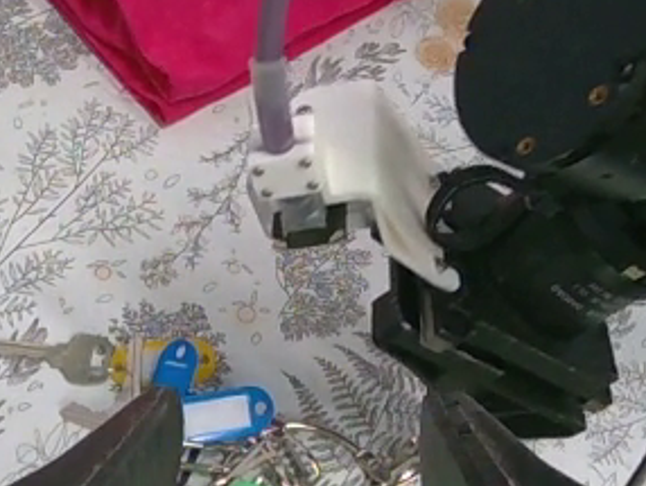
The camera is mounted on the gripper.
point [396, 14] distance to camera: 0.56 meters
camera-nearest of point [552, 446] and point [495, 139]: point [495, 139]
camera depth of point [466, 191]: 0.32 meters
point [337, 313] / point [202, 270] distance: 0.07 meters
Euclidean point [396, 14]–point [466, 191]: 0.27 meters
